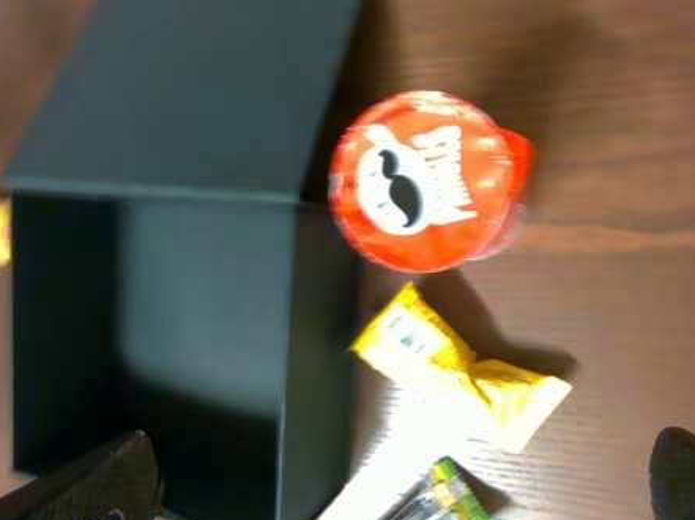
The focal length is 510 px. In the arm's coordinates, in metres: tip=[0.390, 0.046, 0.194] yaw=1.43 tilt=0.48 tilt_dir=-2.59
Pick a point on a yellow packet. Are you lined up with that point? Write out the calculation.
Yellow packet: at (408, 345)
Going straight down, the gripper lands at: (511, 320)
Error right in the picture ≈ -0.052 m
Error up in the picture ≈ -0.013 m
Picture right, in the arm's axes = (cos(yaw), sin(yaw)) = (cos(1.43), sin(1.43)) = (0.140, 0.990)
Picture up, in the arm's axes = (-sin(yaw), cos(yaw)) = (-0.990, 0.140)
Move = error right × picture right + error up × picture up = -0.052 × (0.140, 0.990) + (-0.013) × (-0.990, 0.140) = (0.006, -0.053) m
Goal = tip + move = (0.390, 0.046) + (0.006, -0.053) = (0.396, -0.007) m
Length of the move = √(0.006² + (-0.053)²) = 0.053 m
Lined up (within 0.02 m)? 0.053 ≥ 0.02, so no
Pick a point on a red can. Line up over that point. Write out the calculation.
Red can: at (429, 167)
Going straight down, the gripper lands at: (511, 320)
Error right in the picture ≈ -0.023 m
Error up in the picture ≈ 0.071 m
Picture right, in the arm's axes = (cos(yaw), sin(yaw)) = (cos(1.43), sin(1.43)) = (0.140, 0.990)
Picture up, in the arm's axes = (-sin(yaw), cos(yaw)) = (-0.990, 0.140)
Move = error right × picture right + error up × picture up = -0.023 × (0.140, 0.990) + 0.071 × (-0.990, 0.140) = (-0.074, -0.013) m
Goal = tip + move = (0.390, 0.046) + (-0.074, -0.013) = (0.316, 0.033) m
Length of the move = √((-0.074)² + (-0.013)²) = 0.075 m
Already lined up (within 0.02 m)? 0.075 ≥ 0.02, so no
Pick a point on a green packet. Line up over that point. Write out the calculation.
Green packet: at (440, 512)
Going straight down, the gripper lands at: (511, 320)
Error right in the picture ≈ -0.036 m
Error up in the picture ≈ -0.111 m
Picture right, in the arm's axes = (cos(yaw), sin(yaw)) = (cos(1.43), sin(1.43)) = (0.140, 0.990)
Picture up, in the arm's axes = (-sin(yaw), cos(yaw)) = (-0.990, 0.140)
Move = error right × picture right + error up × picture up = -0.036 × (0.140, 0.990) + (-0.111) × (-0.990, 0.140) = (0.105, -0.051) m
Goal = tip + move = (0.390, 0.046) + (0.105, -0.051) = (0.495, -0.005) m
Length of the move = √(0.105² + (-0.051)²) = 0.117 m
Already lined up (within 0.02 m)? 0.117 ≥ 0.02, so no
